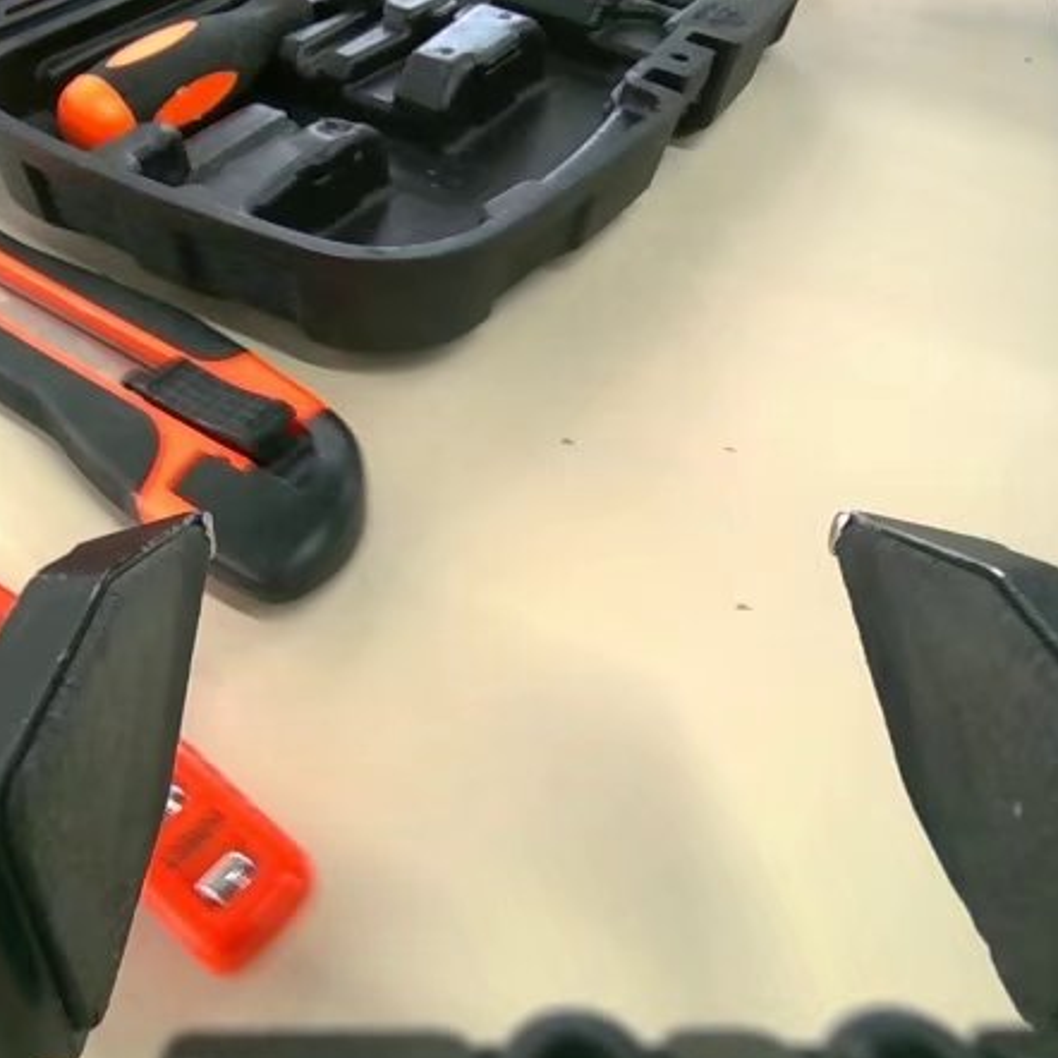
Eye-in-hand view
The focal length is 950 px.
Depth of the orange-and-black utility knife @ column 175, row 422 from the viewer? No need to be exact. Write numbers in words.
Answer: sixteen centimetres
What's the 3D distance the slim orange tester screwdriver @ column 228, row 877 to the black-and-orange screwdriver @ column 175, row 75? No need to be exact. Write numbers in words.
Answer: nineteen centimetres
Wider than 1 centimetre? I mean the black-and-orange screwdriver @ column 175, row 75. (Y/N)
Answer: Y
